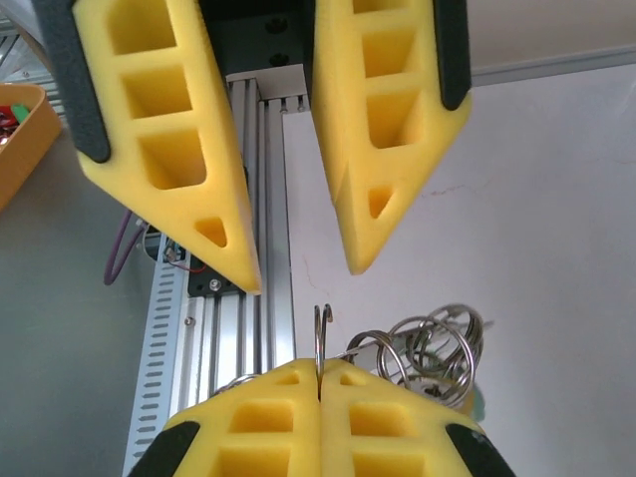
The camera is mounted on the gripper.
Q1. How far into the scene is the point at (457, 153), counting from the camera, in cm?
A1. 54.3 centimetres

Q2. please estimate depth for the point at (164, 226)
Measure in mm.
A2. 73 millimetres

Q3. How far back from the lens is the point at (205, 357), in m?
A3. 0.422 metres

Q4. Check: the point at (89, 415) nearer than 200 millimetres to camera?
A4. no

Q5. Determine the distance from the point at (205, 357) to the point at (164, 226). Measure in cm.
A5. 38.5 centimetres

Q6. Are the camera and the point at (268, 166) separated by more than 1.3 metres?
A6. no

